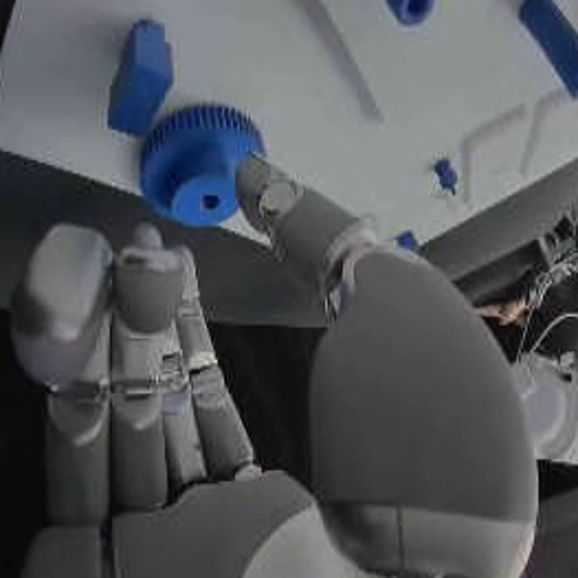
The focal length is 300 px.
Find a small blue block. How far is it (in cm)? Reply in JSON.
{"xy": [139, 86], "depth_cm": 6.7}
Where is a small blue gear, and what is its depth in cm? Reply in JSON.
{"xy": [192, 157], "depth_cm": 11.2}
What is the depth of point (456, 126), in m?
0.151
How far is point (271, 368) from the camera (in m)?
0.990
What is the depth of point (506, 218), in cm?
33.8
